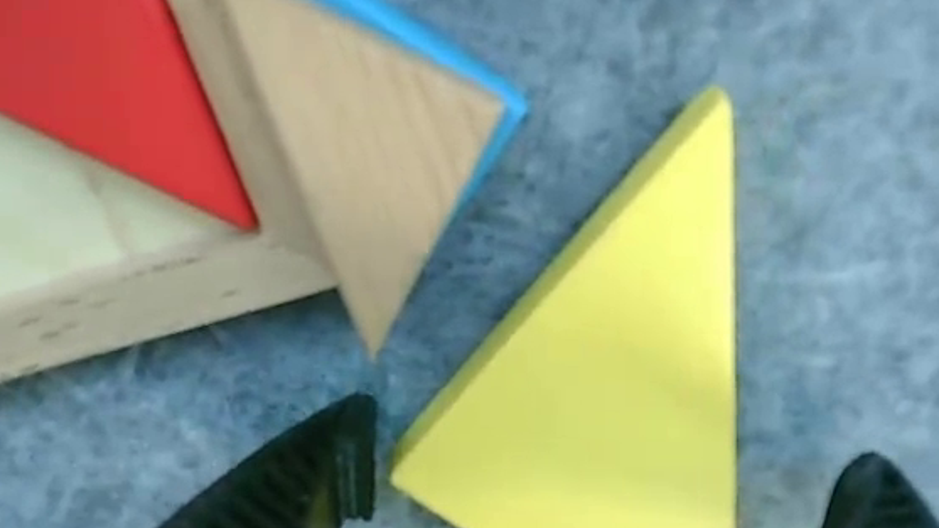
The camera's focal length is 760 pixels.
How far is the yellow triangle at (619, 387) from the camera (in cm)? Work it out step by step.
True size ≈ 3.9 cm
Endpoints: (447, 387), (734, 387)
Size in the image = 734 − 447 = 287 px
Depth = focal length × true size / size in the image = 760 × 3.9 / 287 = 10.3 cm
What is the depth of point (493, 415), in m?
0.11
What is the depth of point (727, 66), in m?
0.09
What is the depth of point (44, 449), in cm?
12.0
